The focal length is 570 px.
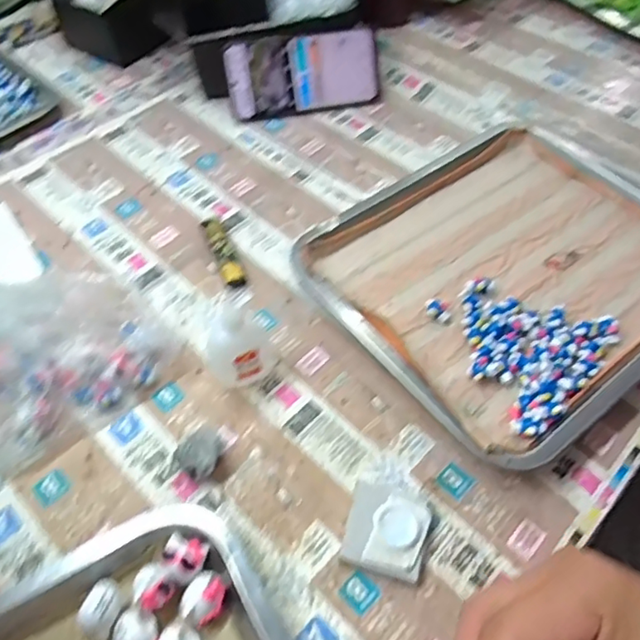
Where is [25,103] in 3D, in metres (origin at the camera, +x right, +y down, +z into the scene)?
(-0.306, -0.225, 0.588)

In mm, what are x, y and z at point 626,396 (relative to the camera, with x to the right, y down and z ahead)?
(226, 57, 418)

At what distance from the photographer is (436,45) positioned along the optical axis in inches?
25.40

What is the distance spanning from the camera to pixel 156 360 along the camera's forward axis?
0.42m

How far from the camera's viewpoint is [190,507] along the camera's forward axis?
13.71 inches

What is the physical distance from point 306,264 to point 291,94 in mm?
239

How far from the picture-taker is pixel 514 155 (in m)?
0.56

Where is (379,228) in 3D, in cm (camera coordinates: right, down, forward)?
(5.3, -8.2, 50.7)

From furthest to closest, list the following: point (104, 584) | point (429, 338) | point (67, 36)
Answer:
point (67, 36)
point (429, 338)
point (104, 584)

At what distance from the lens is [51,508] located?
370 millimetres

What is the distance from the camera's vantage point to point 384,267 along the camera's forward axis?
48.4 centimetres

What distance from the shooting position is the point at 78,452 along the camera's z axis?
39.3 centimetres

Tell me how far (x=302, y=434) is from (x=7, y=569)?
199mm

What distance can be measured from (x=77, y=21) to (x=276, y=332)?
0.47 meters

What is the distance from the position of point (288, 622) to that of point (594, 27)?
684 millimetres

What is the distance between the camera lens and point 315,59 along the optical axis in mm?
602

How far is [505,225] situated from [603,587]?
36.9cm

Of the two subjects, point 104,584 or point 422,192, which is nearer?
point 104,584

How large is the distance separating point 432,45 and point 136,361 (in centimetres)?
49.0

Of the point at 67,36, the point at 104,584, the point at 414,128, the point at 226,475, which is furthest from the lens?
the point at 67,36

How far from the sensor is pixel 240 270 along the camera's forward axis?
47.5 centimetres

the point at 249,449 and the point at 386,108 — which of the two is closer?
the point at 249,449

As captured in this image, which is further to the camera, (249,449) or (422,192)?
(422,192)
